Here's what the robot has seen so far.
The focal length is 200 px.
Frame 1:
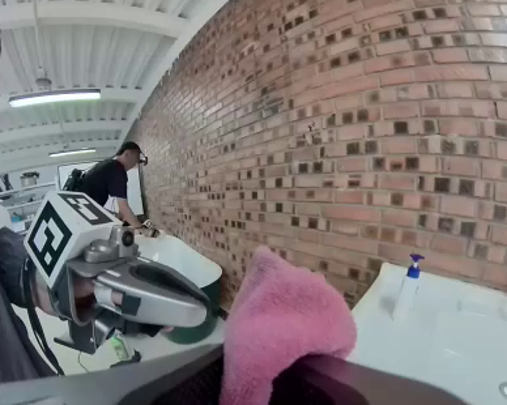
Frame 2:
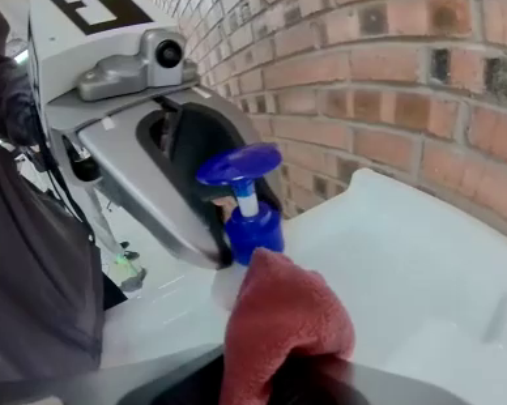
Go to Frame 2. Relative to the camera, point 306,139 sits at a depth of 44.6 cm.
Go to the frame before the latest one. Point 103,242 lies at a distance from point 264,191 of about 94.6 cm.
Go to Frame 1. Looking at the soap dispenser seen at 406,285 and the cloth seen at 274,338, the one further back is the soap dispenser.
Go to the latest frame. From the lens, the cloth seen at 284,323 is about 6.8 cm away.
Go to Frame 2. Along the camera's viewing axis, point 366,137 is 31.1 cm out.
